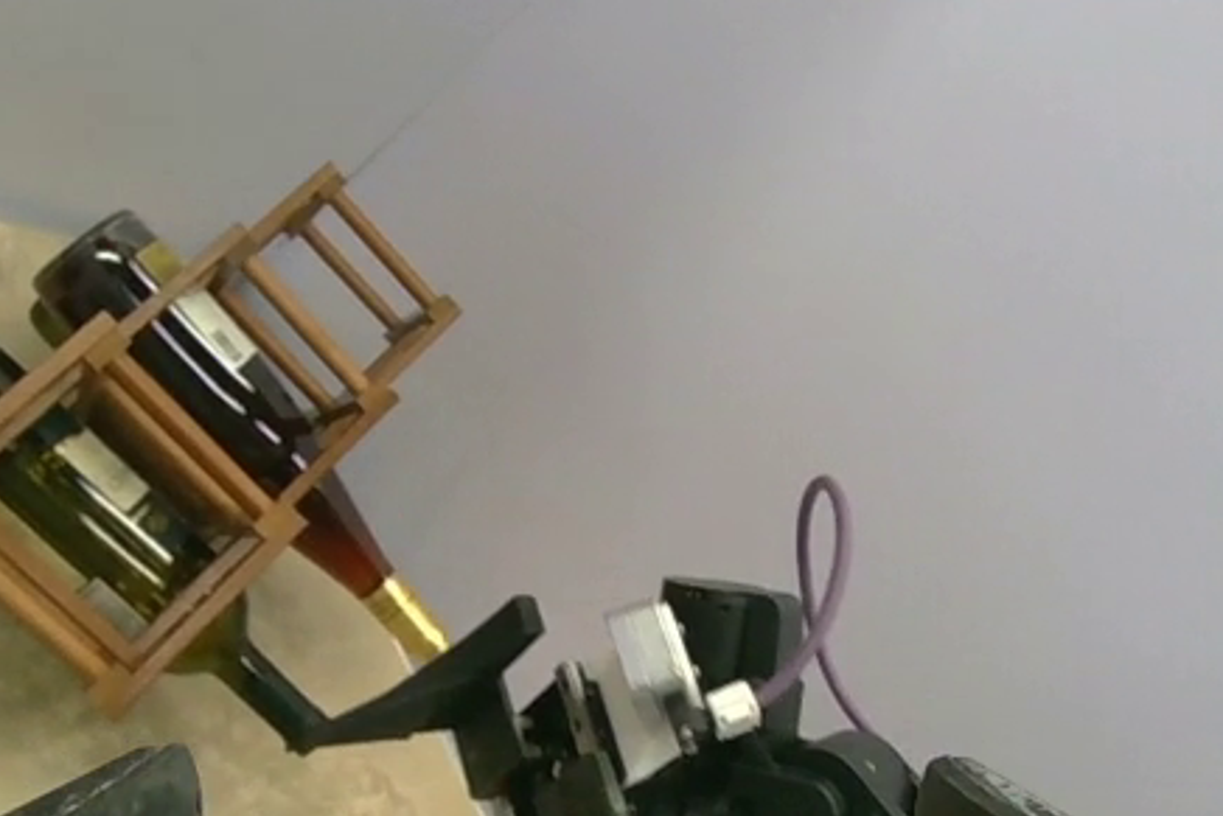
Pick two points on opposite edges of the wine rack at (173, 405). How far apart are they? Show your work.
Real span ≈ 12.8 cm
Edges: (90, 322), (298, 531)
Span in pixels = √((298 − 90)² + (531 − 322)²) = 295 px
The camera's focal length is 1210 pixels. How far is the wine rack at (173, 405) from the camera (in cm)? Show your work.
Depth = focal length × real span ÷ span in pixels = 1210 × 12.8 ÷ 295 = 52.5 cm
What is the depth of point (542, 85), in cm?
96.8
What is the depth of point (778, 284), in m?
0.885
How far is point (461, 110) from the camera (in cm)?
100.5
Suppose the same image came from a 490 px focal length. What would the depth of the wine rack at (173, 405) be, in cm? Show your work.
Depth = focal length × real span ÷ span in pixels = 490 × 12.8 ÷ 295 = 21.3 cm
